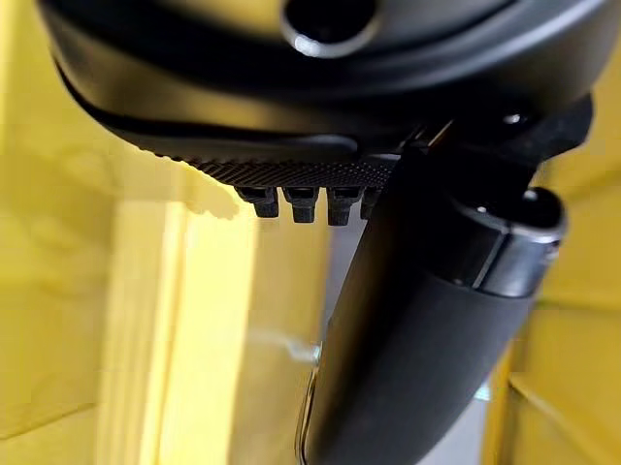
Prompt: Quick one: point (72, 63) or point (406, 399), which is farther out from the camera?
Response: Point (406, 399) is farther.

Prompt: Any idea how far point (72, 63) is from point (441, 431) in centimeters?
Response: approx 11.6 centimetres

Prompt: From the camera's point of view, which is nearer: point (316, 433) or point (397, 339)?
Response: Pretty sure it's point (397, 339).

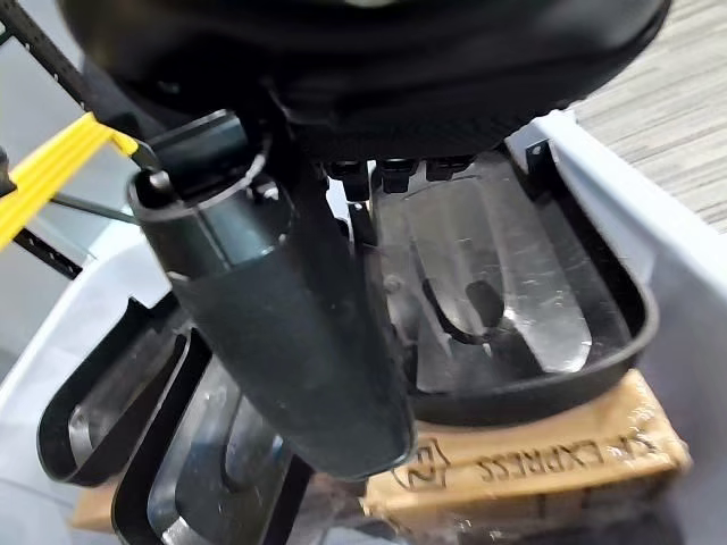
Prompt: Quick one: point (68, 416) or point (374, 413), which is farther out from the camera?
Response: Point (68, 416) is farther.

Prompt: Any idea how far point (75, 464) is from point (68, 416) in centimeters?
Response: approx 4.6 centimetres

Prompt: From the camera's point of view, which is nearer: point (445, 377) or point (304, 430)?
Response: Pretty sure it's point (304, 430).

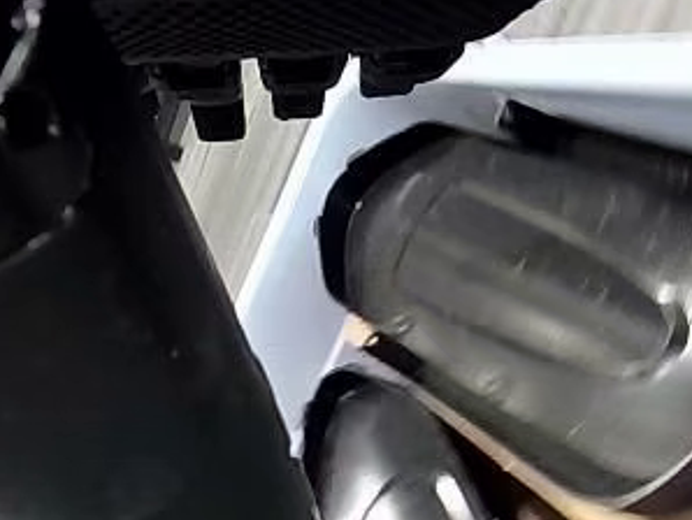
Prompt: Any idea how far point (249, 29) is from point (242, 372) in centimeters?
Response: approx 3.7 centimetres

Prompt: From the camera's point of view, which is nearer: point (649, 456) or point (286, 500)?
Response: Pretty sure it's point (286, 500).

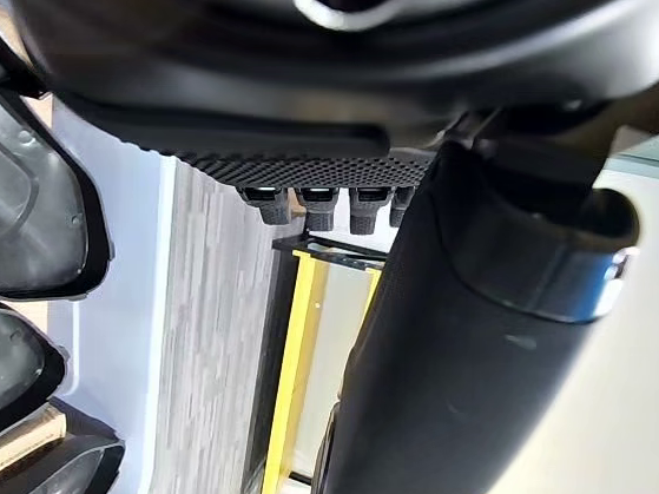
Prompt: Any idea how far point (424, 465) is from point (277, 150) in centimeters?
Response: approx 7.5 centimetres

